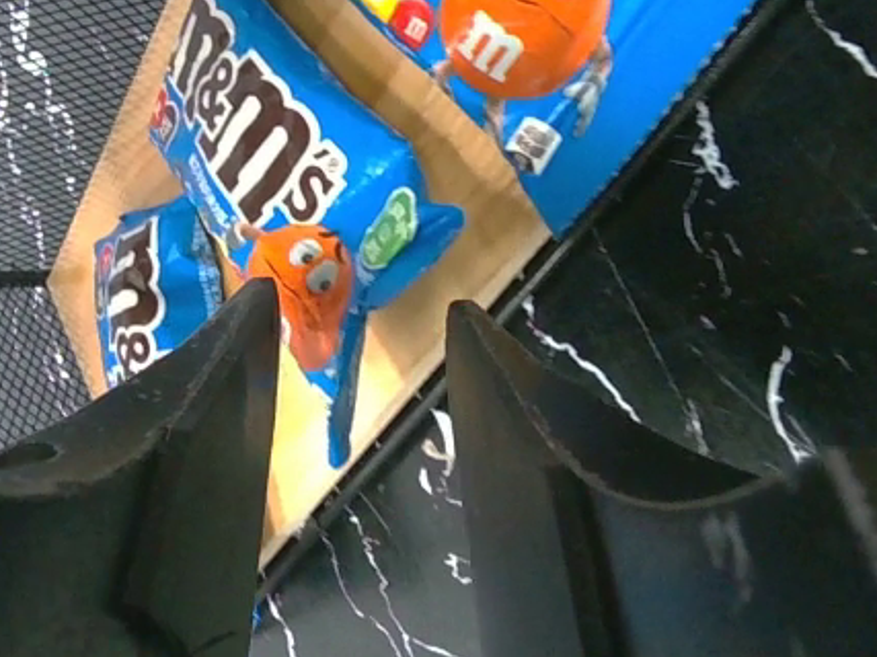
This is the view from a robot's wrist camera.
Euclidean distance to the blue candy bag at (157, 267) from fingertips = 9.0 centimetres
